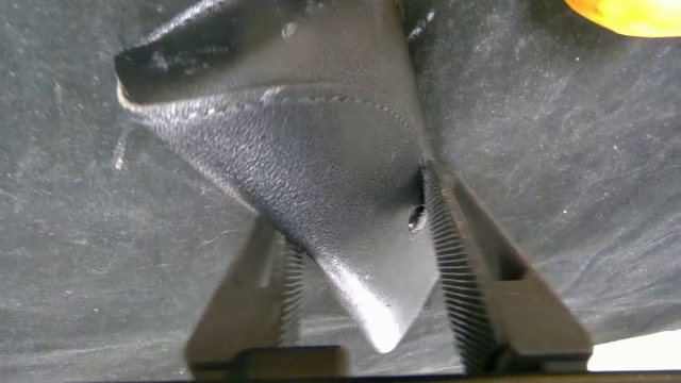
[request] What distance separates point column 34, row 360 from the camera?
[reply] 0.173 m
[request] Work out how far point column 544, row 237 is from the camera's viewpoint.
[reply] 0.218 m
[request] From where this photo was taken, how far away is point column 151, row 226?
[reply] 0.133 m
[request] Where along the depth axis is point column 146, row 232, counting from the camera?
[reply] 0.134 m
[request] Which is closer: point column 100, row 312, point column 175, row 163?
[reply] point column 175, row 163
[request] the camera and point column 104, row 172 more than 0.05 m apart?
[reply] yes
